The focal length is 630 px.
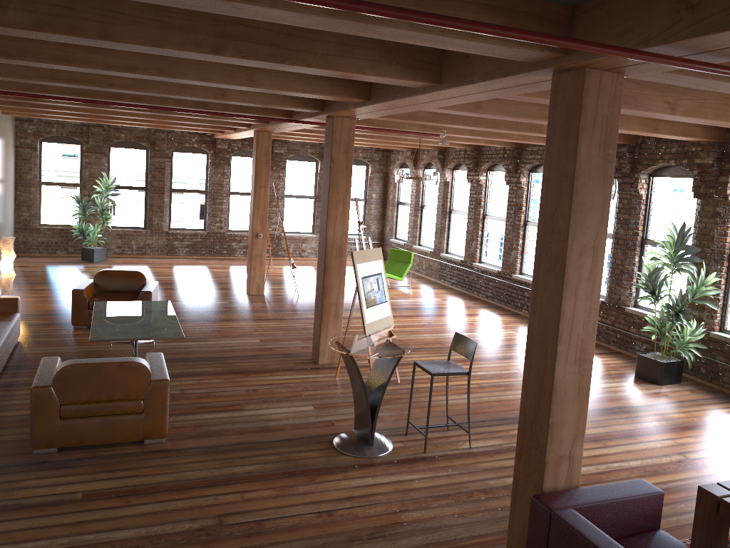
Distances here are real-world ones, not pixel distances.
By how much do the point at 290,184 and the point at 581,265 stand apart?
13962mm

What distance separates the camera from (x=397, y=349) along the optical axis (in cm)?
547

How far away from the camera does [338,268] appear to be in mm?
7875

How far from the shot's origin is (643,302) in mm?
9446

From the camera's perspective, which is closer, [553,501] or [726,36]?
[726,36]

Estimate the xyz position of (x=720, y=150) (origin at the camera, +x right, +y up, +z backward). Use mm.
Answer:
(4518, 1192, -8028)

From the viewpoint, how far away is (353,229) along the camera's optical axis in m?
18.0

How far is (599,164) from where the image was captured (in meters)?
3.66

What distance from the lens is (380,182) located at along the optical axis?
17.9m

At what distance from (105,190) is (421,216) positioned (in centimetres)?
767

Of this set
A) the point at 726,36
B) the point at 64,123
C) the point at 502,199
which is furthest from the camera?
the point at 64,123

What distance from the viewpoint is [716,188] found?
810cm

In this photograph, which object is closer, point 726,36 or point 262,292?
point 726,36

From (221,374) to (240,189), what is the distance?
994cm

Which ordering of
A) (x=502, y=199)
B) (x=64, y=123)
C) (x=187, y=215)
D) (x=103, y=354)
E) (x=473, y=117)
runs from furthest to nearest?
(x=187, y=215)
(x=64, y=123)
(x=502, y=199)
(x=473, y=117)
(x=103, y=354)

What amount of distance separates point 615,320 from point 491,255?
151 inches

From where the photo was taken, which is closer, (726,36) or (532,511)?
(726,36)

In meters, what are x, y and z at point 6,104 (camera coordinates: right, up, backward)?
(-5.75, 2.25, -10.14)

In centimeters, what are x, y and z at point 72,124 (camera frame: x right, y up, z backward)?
(-687, 282, -1482)

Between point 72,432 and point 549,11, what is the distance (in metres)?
4.70

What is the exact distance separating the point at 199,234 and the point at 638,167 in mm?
10844

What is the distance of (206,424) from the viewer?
5.88m

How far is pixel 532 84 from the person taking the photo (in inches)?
168
